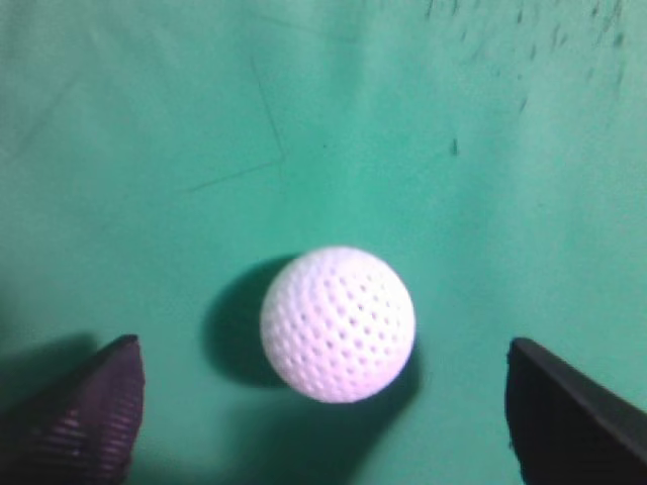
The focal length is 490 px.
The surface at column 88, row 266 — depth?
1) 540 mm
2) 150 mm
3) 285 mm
2
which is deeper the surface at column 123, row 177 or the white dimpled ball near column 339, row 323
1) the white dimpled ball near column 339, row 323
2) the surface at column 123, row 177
2
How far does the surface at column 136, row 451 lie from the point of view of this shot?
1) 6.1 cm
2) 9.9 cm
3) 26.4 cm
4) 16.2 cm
4
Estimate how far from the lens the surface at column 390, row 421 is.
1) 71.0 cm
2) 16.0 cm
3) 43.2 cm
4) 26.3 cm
2
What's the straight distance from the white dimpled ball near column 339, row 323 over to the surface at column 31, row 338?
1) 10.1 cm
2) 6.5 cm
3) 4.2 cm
1
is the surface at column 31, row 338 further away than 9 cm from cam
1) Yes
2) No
1
